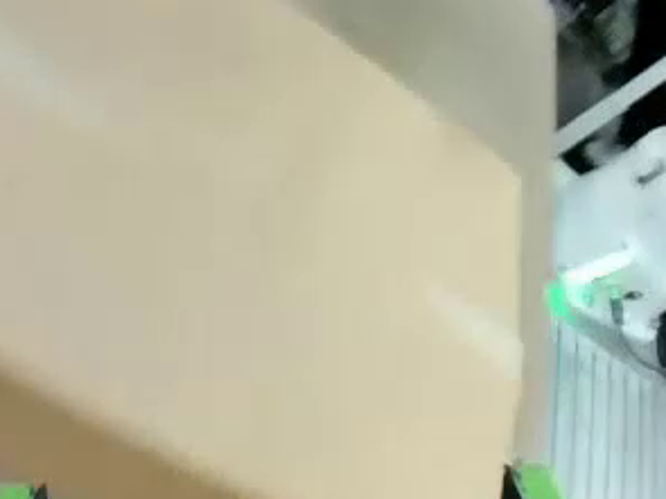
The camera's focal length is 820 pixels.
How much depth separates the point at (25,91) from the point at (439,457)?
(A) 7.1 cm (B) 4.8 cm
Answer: (B) 4.8 cm
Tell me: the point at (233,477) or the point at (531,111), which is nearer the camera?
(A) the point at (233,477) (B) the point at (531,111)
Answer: (A) the point at (233,477)
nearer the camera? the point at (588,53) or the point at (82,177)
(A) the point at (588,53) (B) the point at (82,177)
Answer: (B) the point at (82,177)
